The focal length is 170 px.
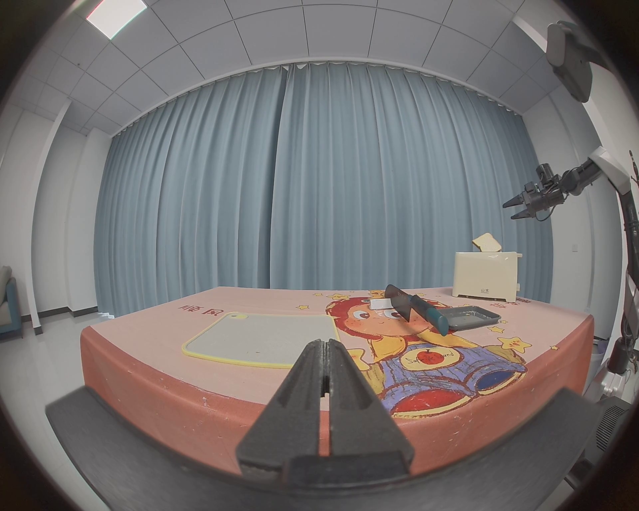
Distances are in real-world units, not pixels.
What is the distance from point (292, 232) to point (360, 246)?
1.582 ft

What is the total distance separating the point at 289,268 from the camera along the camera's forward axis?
120.1cm

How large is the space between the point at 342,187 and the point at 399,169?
465 millimetres

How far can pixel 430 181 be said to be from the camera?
1140 mm

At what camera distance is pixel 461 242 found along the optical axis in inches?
44.66

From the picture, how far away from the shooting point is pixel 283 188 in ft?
3.872

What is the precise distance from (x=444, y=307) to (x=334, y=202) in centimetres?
95.3

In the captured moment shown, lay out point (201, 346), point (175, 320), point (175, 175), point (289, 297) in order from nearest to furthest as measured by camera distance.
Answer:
1. point (201, 346)
2. point (175, 320)
3. point (289, 297)
4. point (175, 175)

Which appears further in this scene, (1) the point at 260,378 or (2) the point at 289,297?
(2) the point at 289,297

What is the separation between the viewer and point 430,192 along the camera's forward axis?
3.762 feet

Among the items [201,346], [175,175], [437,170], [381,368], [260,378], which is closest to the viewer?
[260,378]

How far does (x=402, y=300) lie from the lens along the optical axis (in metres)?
0.362

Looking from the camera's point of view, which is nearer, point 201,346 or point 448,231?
point 201,346

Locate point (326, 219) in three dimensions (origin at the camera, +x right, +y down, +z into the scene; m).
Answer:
(0.043, -0.248, 1.182)

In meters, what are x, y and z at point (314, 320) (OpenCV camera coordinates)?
(-0.012, 0.143, 0.363)

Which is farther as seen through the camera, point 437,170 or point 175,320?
point 437,170

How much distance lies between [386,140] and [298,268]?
1.185 meters

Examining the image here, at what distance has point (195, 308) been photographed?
1.306ft

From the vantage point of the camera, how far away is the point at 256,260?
1.162 metres

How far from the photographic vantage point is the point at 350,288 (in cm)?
117.5

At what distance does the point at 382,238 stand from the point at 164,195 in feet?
6.453

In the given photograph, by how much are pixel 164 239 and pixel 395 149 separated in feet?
6.991

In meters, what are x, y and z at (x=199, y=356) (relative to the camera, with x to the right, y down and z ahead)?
(-0.174, 0.146, 0.197)
